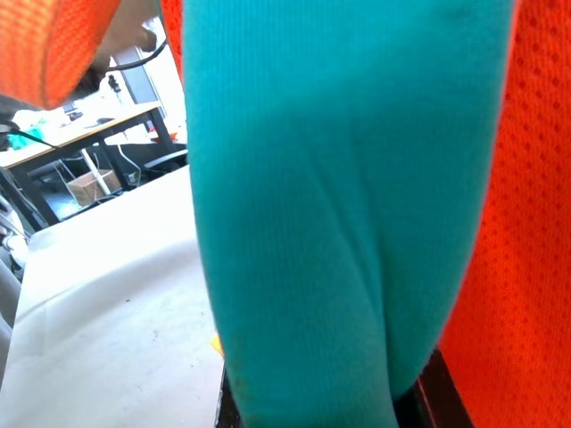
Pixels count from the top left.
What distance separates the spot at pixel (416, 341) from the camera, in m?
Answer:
0.061m
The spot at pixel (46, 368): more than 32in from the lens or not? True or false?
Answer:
false
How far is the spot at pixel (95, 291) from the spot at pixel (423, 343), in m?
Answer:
0.481m
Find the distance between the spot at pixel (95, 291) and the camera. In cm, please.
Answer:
45.5cm
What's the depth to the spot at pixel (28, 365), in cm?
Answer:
35.9cm
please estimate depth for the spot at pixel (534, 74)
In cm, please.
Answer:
7.6cm
